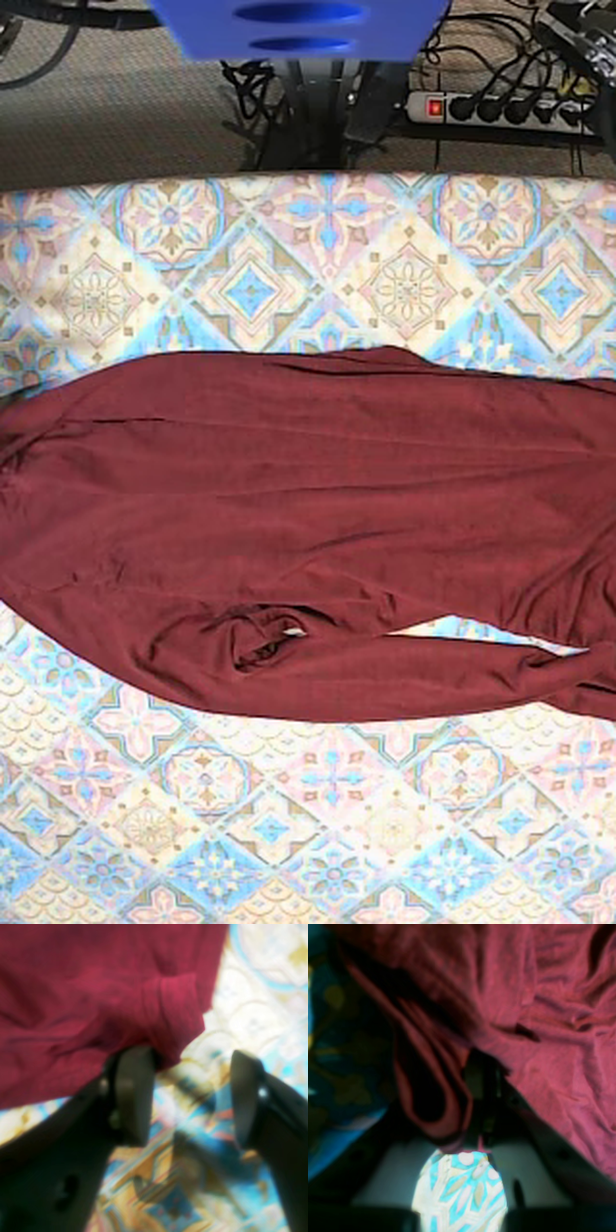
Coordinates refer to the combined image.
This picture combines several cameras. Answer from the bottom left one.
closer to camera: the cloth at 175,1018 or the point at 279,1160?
The point at 279,1160
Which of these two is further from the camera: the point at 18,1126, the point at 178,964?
The point at 18,1126
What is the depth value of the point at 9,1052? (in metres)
0.165 m
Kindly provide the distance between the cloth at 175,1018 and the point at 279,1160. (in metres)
0.090 m
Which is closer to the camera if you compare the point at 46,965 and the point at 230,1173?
The point at 230,1173
